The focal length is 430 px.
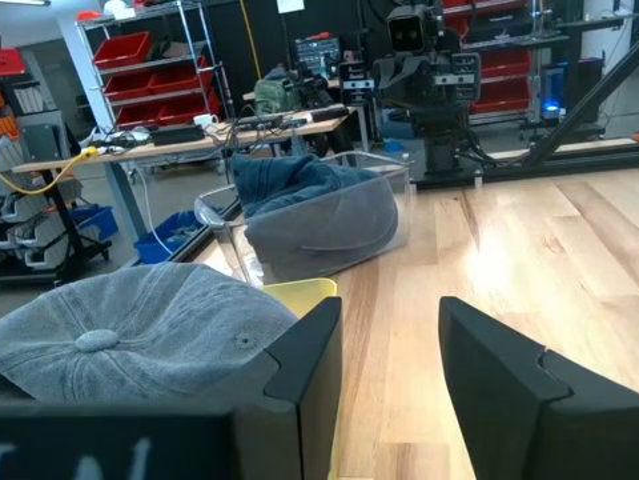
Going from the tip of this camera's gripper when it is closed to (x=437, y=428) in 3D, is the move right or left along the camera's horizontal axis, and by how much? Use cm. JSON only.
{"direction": "right", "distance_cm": 6.2}

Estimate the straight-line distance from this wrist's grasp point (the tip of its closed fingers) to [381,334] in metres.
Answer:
0.297

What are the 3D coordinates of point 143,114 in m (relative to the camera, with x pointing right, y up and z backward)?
(-2.061, 1.479, -5.237)

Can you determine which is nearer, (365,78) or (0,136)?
(365,78)

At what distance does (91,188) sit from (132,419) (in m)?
4.343

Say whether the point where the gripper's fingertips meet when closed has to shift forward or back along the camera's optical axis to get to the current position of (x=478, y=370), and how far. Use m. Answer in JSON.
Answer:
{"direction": "back", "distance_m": 0.031}

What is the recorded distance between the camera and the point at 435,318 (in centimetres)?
40.0

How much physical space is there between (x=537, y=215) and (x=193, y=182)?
4206 mm

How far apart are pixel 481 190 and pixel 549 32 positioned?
142.36 inches

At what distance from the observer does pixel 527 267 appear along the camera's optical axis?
45.0 centimetres

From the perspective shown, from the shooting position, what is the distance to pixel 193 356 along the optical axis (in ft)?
0.650

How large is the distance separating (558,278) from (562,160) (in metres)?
0.359

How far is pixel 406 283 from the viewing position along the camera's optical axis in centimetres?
46.6

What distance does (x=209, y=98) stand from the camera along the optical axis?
4964mm

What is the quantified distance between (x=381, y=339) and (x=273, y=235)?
161mm

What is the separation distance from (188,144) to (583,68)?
3.241 metres

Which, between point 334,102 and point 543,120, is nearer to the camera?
point 334,102

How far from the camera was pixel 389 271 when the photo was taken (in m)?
0.498

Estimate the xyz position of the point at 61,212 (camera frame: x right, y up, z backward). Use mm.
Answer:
(-1757, 186, -3083)

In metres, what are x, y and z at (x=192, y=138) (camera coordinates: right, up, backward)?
(-0.682, 0.551, -2.395)

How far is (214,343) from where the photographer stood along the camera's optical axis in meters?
0.199

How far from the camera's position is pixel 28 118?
106.28 inches

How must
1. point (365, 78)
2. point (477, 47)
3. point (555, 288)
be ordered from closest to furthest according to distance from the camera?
point (555, 288) < point (365, 78) < point (477, 47)

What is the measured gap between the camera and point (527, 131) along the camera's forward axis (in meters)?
3.870

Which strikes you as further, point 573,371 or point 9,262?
point 9,262

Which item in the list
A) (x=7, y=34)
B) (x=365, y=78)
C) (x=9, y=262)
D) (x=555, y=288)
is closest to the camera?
(x=555, y=288)

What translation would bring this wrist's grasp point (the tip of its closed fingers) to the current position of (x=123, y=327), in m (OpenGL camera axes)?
(-0.117, -0.024, -0.115)
